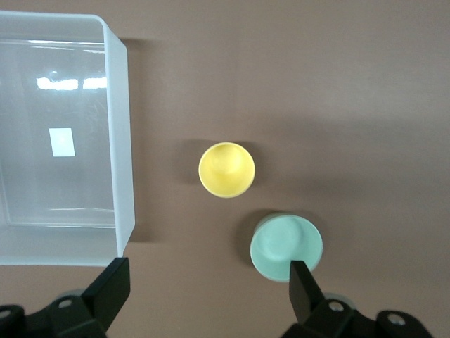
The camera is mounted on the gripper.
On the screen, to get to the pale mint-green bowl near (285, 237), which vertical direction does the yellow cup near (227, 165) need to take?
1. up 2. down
2
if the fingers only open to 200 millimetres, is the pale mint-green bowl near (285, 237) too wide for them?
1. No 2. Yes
1
